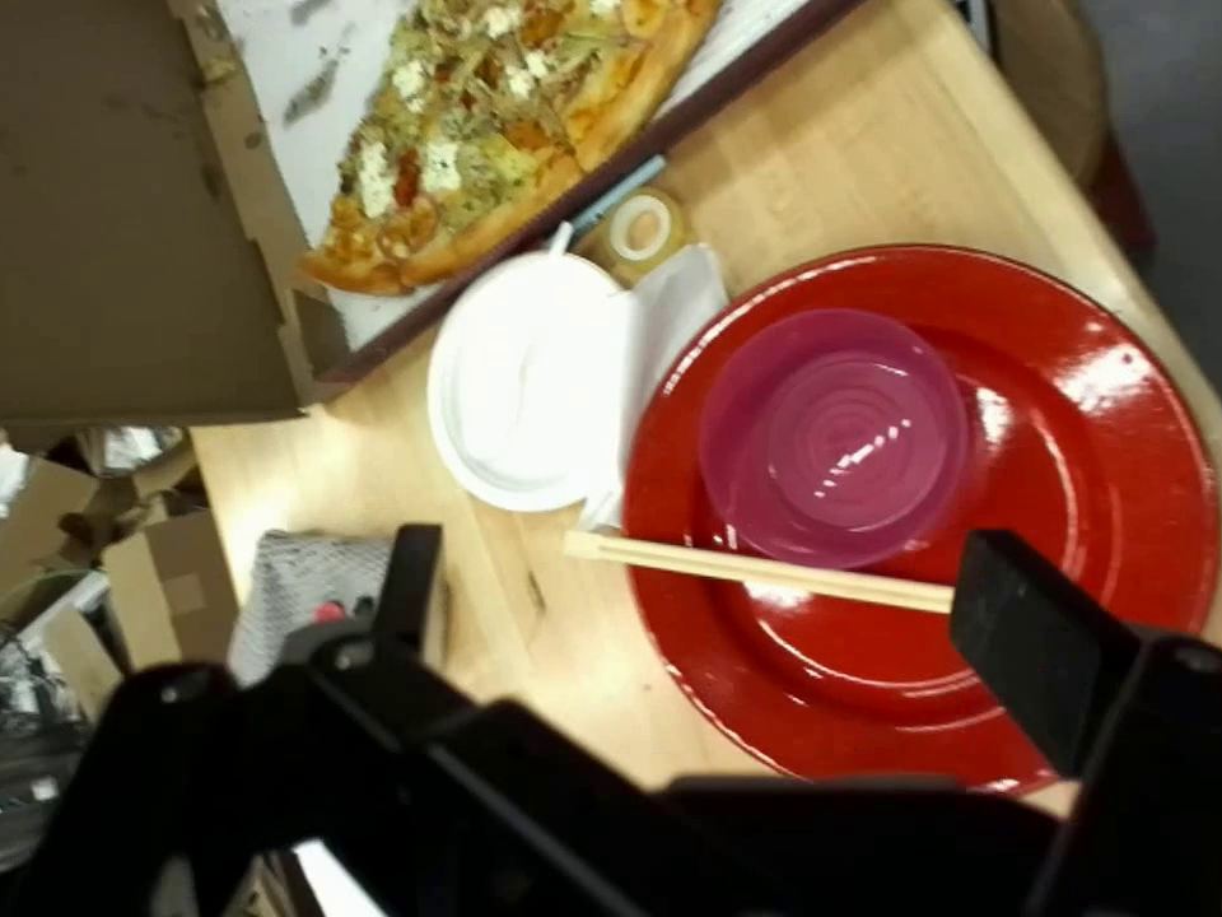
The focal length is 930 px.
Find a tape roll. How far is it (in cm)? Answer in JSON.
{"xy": [642, 229], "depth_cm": 52.4}
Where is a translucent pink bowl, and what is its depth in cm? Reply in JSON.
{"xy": [834, 438], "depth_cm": 46.2}
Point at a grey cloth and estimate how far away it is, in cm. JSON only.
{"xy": [306, 591], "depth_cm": 62.1}
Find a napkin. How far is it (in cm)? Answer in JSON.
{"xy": [668, 312], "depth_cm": 50.6}
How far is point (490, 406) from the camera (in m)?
0.570
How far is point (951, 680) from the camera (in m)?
0.426
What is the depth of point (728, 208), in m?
0.500
